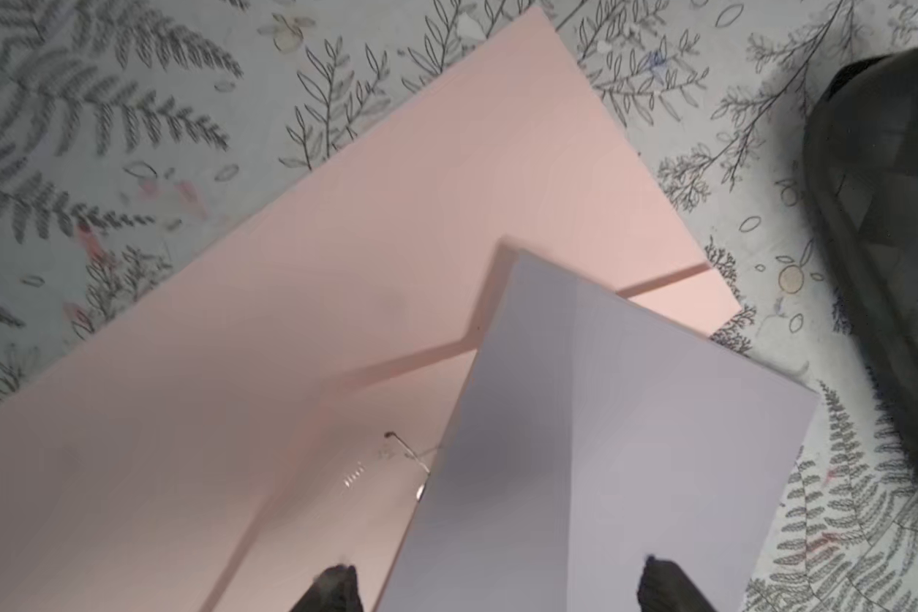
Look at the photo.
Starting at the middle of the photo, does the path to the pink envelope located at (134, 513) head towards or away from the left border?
Towards.
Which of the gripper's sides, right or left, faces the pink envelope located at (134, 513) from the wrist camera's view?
Left.
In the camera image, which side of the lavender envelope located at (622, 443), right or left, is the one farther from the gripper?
Right.
